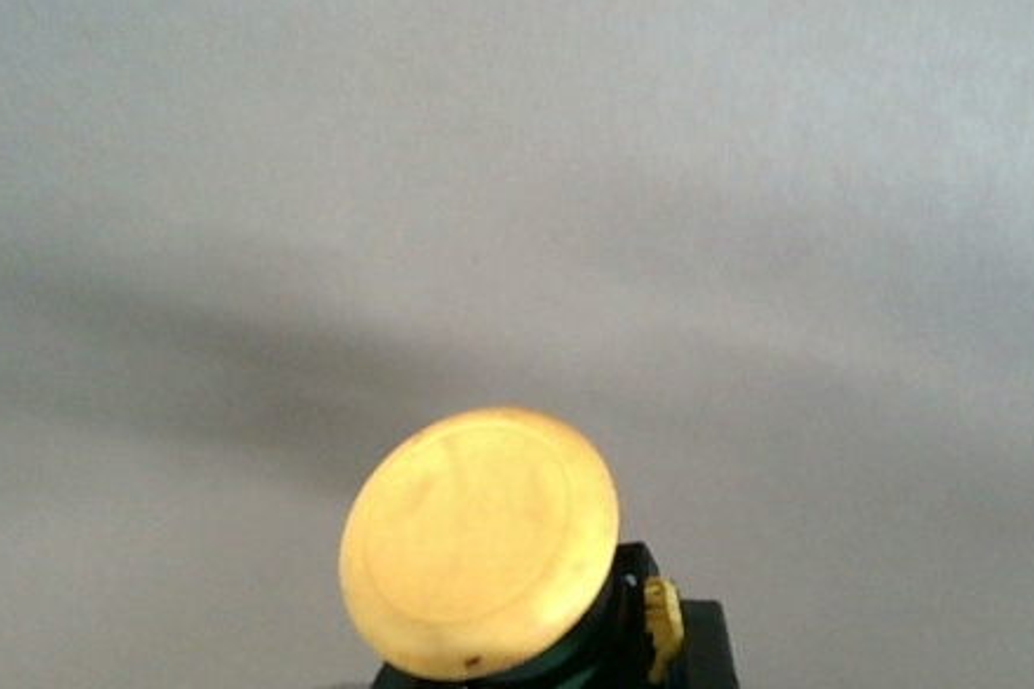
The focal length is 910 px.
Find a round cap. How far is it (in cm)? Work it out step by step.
Pixel: (480, 537)
Edges: (374, 647), (583, 437)
Span in pixels = sqrt((583 - 374)**2 + (647 - 437)**2) = 296 px
Actual span ~ 3.7 cm
Depth = focal length * actual span / span in pixels = 910 * 3.7 / 296 = 11.4 cm
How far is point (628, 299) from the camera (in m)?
0.272
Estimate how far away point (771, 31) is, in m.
0.256
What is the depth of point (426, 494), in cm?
11.9
